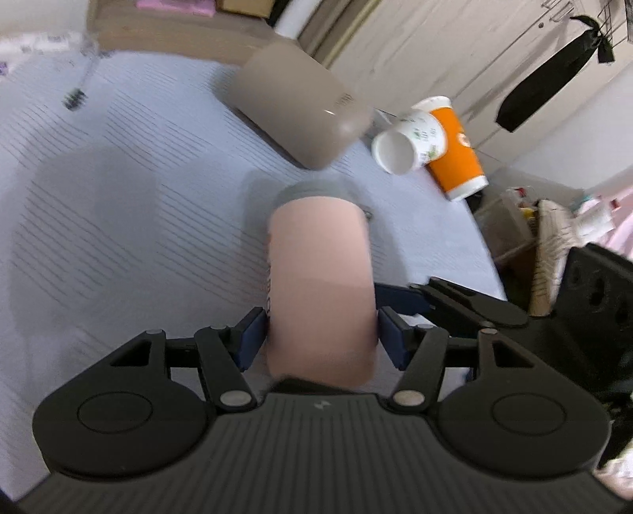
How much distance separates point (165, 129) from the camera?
0.189m

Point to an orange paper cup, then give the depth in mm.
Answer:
(455, 154), 337 mm

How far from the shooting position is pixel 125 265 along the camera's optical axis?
0.450 feet

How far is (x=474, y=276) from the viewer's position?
324 millimetres

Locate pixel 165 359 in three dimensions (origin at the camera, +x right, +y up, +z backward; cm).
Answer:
(-4.4, -3.3, -7.1)

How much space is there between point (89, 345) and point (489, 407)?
0.164m

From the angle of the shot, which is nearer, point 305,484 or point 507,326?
point 305,484

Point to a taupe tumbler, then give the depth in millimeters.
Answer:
[297, 115], 200 millimeters

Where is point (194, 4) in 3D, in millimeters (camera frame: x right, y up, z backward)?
(-260, 495, -417)

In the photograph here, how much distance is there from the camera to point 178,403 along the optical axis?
5.3 centimetres

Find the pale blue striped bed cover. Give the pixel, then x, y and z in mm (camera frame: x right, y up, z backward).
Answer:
[119,190], at (-125, 33, -152)

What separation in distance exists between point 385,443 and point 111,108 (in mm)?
254

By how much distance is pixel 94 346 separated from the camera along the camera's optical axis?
110 mm

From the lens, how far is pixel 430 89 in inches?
25.16

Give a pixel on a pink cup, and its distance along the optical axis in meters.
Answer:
(321, 285), 0.133 meters

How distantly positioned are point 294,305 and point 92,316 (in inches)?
4.20

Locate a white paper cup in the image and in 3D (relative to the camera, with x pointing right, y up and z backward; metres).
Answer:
(412,142), at (0.093, 0.102, -0.276)

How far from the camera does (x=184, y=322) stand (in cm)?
14.3

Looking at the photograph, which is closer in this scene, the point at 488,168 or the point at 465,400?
the point at 465,400

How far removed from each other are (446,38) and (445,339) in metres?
0.670

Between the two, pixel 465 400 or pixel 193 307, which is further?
pixel 193 307

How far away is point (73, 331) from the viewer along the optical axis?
0.106 metres
